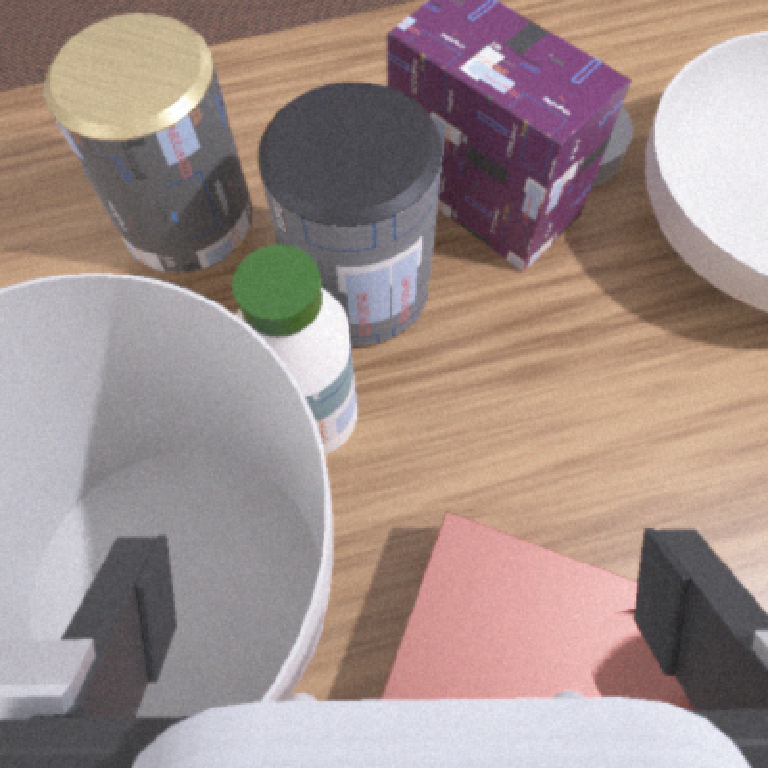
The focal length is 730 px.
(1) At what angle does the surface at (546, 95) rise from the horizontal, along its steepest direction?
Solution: 0°.
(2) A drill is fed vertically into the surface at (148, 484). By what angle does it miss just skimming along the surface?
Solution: 90°.
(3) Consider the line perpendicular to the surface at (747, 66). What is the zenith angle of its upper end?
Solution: 77°.
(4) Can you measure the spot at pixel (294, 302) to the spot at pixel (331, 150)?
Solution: 0.077 m.
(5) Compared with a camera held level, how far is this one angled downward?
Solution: 66°.
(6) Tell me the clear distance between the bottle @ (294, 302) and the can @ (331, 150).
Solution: 0.015 m.
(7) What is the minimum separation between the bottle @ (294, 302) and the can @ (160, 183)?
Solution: 0.078 m.
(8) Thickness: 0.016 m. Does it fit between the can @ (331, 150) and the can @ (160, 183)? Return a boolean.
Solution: True
